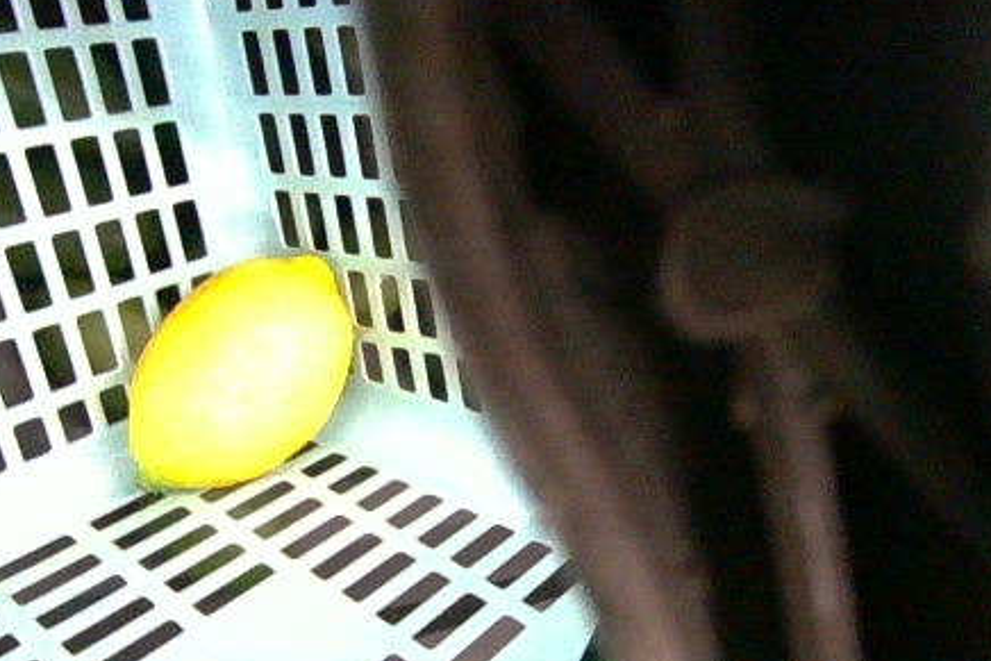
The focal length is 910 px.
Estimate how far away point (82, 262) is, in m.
0.296
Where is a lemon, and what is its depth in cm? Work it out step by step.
Pixel: (239, 371)
Endpoints: (131, 380), (353, 366)
Size in the image = sqrt((353 - 131)^2 + (380 - 366)^2) = 222 px
True size ≈ 7.3 cm
Depth = focal length * true size / size in the image = 910 * 7.3 / 222 = 29.9 cm
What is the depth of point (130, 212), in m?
0.304
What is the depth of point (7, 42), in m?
0.264
